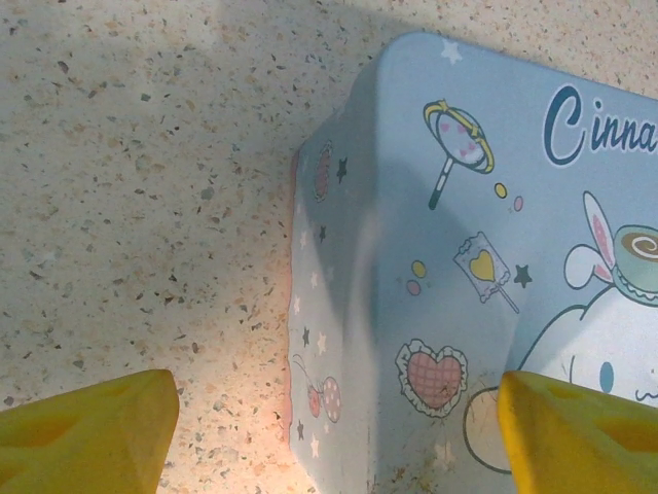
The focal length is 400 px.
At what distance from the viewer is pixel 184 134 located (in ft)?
0.468

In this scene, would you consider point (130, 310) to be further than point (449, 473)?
Yes

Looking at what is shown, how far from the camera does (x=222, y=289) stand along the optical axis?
0.143 metres

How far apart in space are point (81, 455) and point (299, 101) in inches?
5.37

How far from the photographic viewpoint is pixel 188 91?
0.144 meters

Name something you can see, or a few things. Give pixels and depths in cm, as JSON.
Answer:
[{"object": "cartoon tin", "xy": [431, 257], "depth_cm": 9.0}]

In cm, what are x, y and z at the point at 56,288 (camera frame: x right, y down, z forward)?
(-8.6, 1.3, 12.4)

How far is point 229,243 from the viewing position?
0.145m

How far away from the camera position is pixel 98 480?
0.065 m

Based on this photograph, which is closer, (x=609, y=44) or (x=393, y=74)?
(x=393, y=74)

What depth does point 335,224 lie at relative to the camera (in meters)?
0.108

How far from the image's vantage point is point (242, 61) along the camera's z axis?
152 millimetres

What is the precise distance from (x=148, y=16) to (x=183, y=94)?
0.097ft

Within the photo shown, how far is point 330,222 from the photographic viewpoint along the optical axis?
112 millimetres

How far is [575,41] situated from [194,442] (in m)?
0.276

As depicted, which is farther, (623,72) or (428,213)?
(623,72)

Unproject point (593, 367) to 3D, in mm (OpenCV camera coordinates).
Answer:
(70, 32, 105)

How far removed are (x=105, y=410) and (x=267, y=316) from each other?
8.0cm
